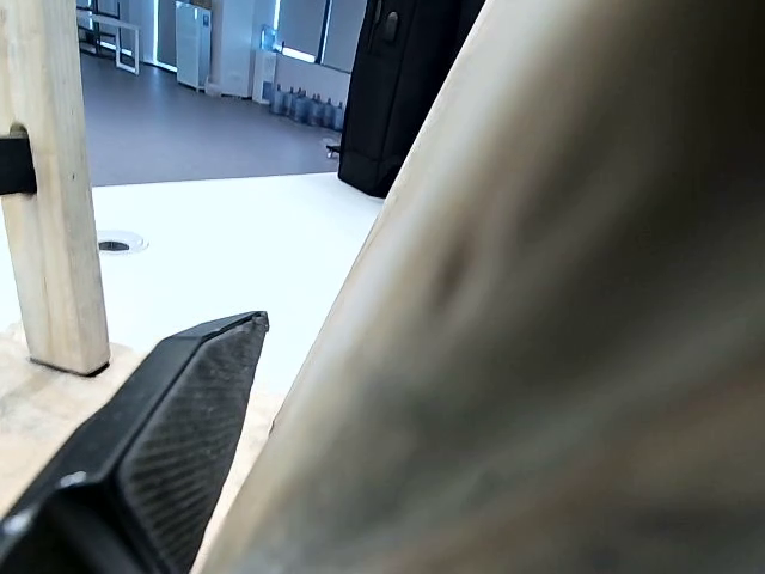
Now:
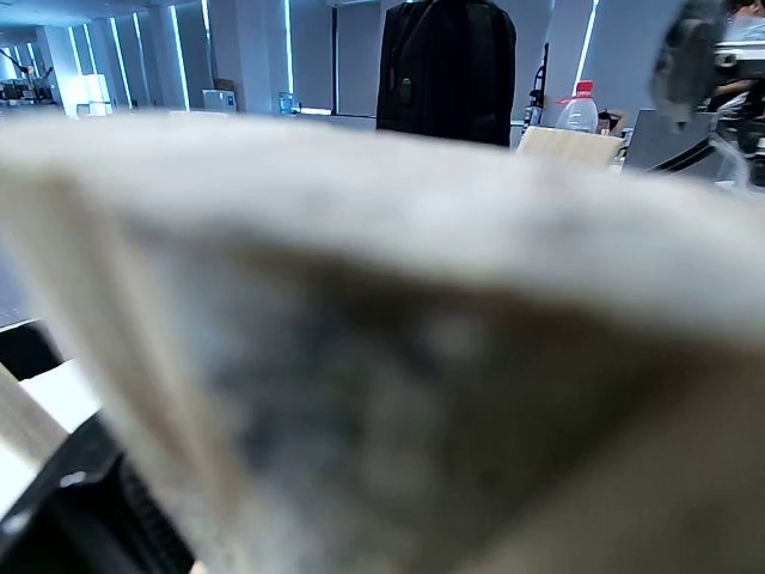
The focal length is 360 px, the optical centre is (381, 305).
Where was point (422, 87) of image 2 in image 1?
[409, 26]
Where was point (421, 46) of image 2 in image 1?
out of view
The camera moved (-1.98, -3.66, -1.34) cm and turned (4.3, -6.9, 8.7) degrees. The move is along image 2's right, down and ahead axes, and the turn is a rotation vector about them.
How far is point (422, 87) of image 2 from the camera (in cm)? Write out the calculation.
In image 1: (409, 26)
Lens distortion: small
Without the rotation = (409, 26) rotated by (-4.3, 6.9, -8.7) degrees = (411, 60)
Parallax in y = 60 - 87 = -27 px
Pixels from centre = 60 - 305 = -245 px
Depth = (focal length × move down - pixels from centre × move ahead) / parallax = (360 × (-3.66) - (-245) × (-1.34)) / (-27) = (-1317.6 - 328.3) / (-27) = -1645.9 / (-27) = 61.0 cm
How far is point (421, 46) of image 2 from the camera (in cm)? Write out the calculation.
In image 1: out of view, so can't triangulate
Depth ≈ 59.8 cm
